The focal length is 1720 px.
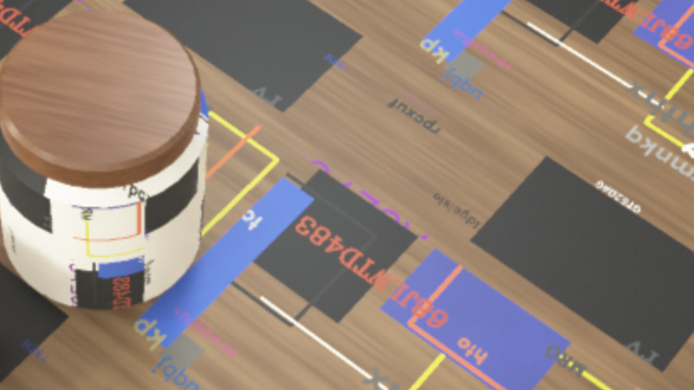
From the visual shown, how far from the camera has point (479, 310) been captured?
71.3 centimetres

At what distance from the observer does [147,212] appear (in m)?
0.639

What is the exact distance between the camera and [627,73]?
2.601 feet

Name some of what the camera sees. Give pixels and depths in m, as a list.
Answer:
- jar (99, 158): 0.615 m

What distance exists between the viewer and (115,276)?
26.31 inches

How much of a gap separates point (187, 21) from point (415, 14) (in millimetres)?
107

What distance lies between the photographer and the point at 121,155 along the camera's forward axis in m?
0.617

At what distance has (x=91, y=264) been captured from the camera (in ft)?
2.163

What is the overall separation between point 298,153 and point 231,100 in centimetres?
4.1

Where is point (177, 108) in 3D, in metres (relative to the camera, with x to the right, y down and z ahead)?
(-0.063, -0.032, 0.631)

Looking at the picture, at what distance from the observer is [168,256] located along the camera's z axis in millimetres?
676

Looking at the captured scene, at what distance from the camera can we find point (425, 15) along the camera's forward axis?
80.1cm

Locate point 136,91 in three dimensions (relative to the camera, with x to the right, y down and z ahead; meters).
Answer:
(-0.078, -0.038, 0.634)
